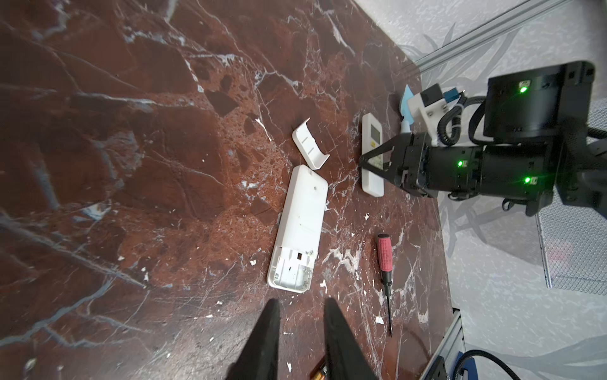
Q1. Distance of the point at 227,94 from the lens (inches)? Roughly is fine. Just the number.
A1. 8

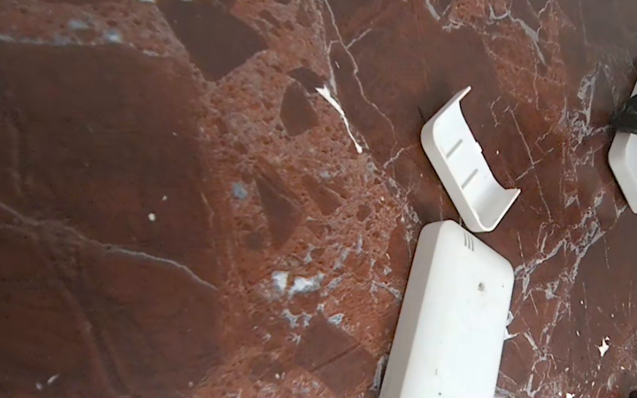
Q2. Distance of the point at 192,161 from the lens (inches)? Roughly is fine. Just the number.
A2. 7

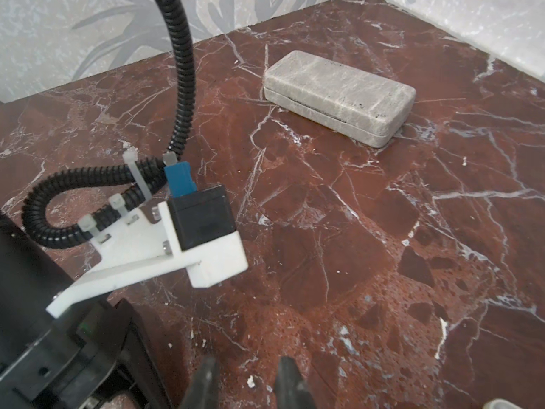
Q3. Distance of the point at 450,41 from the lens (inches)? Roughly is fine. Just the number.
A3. 17

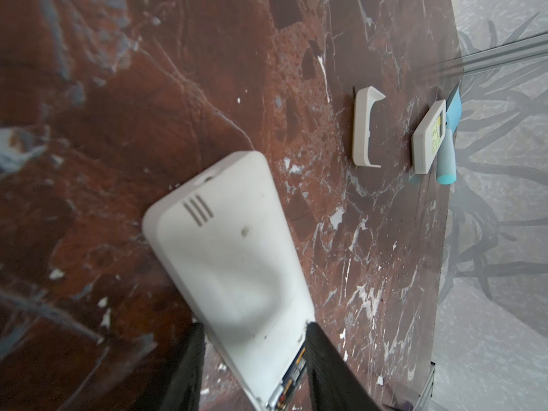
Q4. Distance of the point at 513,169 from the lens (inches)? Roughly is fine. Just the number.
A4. 23

